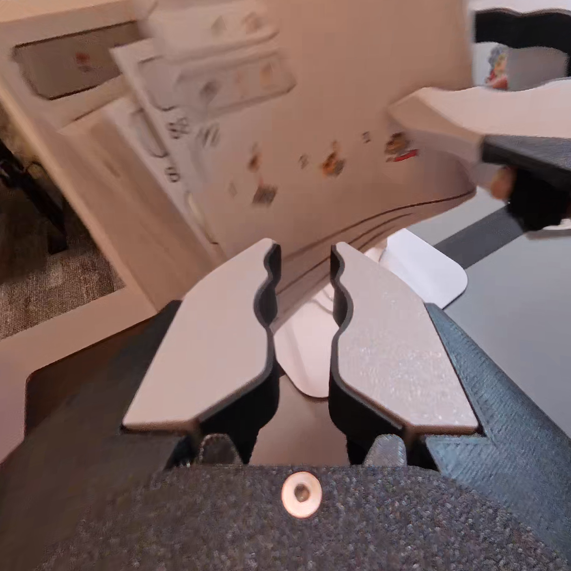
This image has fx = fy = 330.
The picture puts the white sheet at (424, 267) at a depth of 36 centimetres.
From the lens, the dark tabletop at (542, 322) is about 31 centimetres away.
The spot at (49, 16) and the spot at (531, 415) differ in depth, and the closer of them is the spot at (531, 415).
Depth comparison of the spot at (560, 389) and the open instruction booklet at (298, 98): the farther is the spot at (560, 389).
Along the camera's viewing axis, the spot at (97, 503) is 5 centimetres out.
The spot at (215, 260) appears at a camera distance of 16 centimetres.
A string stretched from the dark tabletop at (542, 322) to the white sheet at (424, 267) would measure 12 centimetres.
